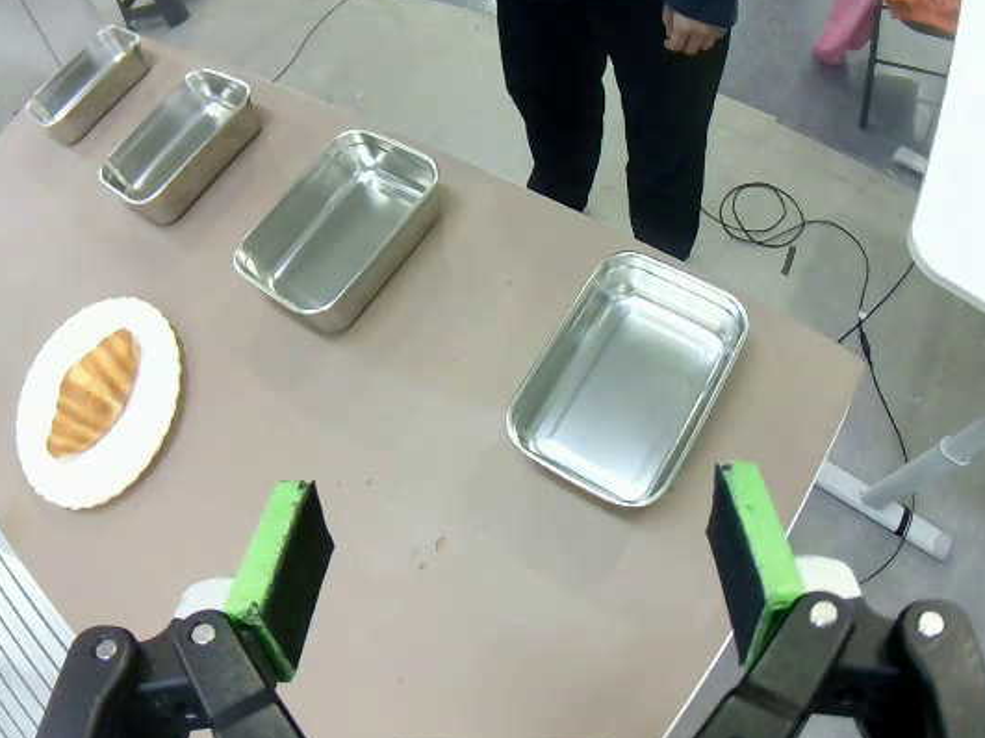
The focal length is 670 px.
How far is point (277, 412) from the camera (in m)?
0.562
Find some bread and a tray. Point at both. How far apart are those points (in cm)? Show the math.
Bread: at (95, 388), depth ≈ 55.4 cm
Tray: at (611, 410), depth ≈ 52.2 cm
Difference in the image plane ≈ 46.9 cm
Depth difference = 55.4 − 52.2 = 3.2 cm
Total distance = √(difference in the image plane² + depth difference²) = √(46.9² + 3.2²) = 47.0 cm
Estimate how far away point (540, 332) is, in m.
0.559
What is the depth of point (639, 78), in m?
1.000
